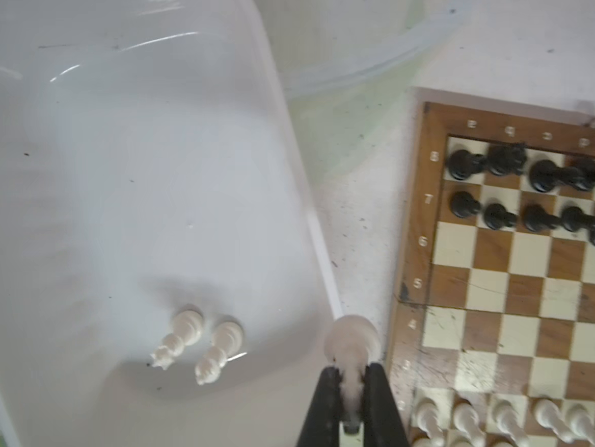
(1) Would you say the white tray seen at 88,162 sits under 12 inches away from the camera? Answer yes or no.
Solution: Yes.
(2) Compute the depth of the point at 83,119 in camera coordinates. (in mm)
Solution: I'd estimate 231 millimeters.
